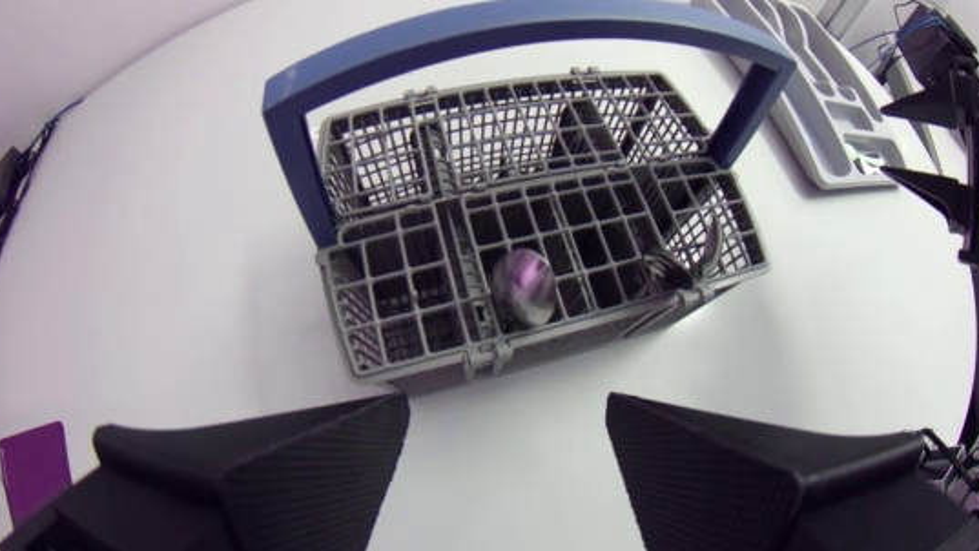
### Judging by the image, how wide do you think the spoon is?
24 mm

### what depth is the basket at
182 mm

### Camera distance of the organizer?
389 mm

